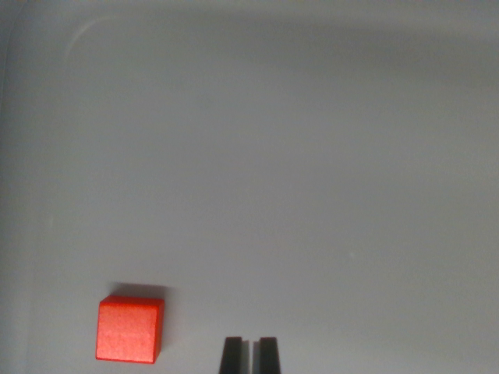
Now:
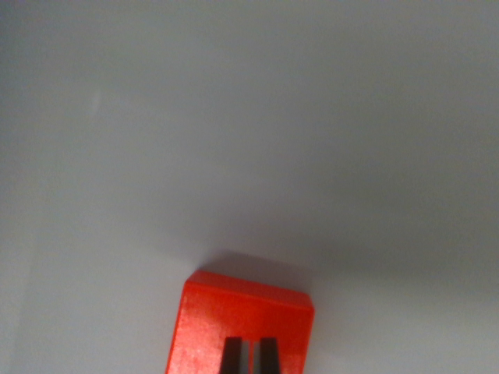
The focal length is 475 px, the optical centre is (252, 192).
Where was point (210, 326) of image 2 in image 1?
[113, 320]
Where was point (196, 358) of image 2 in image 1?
[108, 335]
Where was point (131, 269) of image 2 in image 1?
[78, 298]
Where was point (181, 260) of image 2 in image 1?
[101, 291]
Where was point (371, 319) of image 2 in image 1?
[193, 307]
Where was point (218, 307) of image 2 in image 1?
[115, 311]
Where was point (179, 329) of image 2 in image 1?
[99, 323]
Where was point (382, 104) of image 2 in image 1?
[185, 207]
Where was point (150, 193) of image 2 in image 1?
[82, 261]
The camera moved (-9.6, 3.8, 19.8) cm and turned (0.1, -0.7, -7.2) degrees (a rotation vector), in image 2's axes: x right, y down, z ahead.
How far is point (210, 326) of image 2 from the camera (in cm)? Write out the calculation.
Match in image 1: (113, 320)
Lens distortion: small
Without the rotation = (113, 320) rotated by (-0.1, 0.7, 7.2) degrees = (104, 302)
Shift in x = 104 - 210 = -106 px
Pixels from centre = 104 - 252 = -148 px
Depth = (focal length * move right - pixels from centre * move ahead) / shift = (475 * (-9.6) - (-148) * 19.8) / (-106) = (-4560 - (-2930.4)) / (-106) = -1629.6 / (-106) = 15.4 cm
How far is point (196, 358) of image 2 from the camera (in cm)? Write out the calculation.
Match in image 1: (108, 335)
Lens distortion: small
Without the rotation = (108, 335) rotated by (-0.1, 0.7, 7.2) degrees = (97, 317)
Shift in x = 97 - 196 = -99 px
Pixels from centre = 97 - 252 = -155 px
Depth = (focal length * move right - pixels from centre * move ahead) / shift = (475 * (-9.6) - (-155) * 19.8) / (-99) = (-4560 - (-3069)) / (-99) = -1491 / (-99) = 15.1 cm
